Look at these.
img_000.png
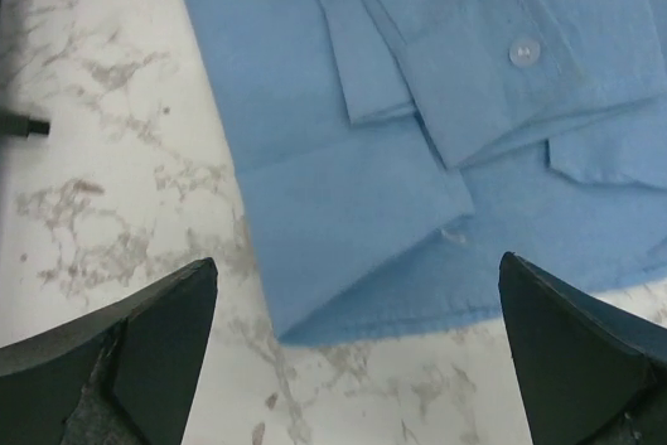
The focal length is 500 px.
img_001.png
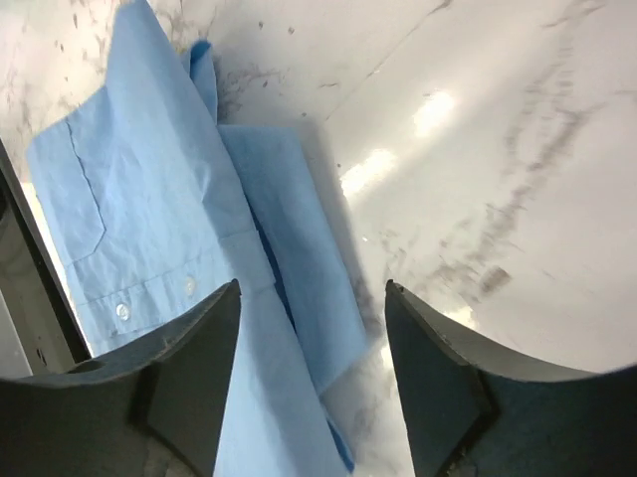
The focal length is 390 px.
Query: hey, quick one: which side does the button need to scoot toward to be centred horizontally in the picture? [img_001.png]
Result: right
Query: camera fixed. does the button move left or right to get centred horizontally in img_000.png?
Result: left
